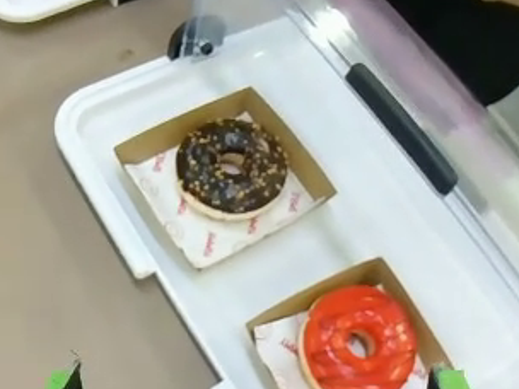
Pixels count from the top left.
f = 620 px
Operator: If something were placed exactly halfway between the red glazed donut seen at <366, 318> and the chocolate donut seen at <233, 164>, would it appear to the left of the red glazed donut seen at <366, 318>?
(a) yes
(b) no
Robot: a
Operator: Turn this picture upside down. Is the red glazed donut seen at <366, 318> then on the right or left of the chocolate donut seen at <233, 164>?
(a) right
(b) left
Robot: b
